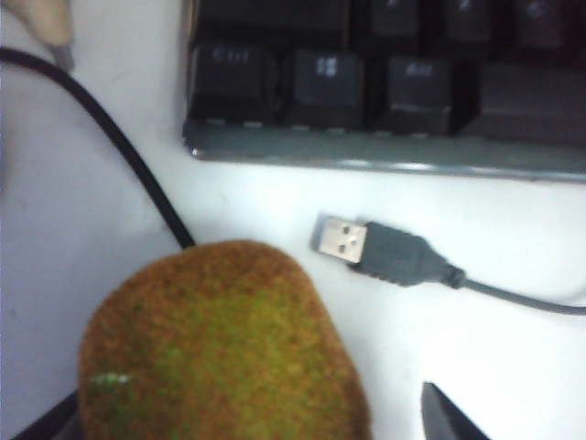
Locate the kiwi and estimate the distance from the camera (centimeters).

column 221, row 344, 7.8 cm

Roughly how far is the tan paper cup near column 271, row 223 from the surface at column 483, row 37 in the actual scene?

I don't see a tan paper cup.

Give me the direct distance from the surface at column 305, row 175 to the loose USB plug near column 366, row 248.

3.0 cm

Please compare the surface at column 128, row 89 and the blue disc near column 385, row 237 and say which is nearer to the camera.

No blue disc in view, so I can't say.

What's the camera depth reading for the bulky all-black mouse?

I can't spot any bulky all-black mouse.

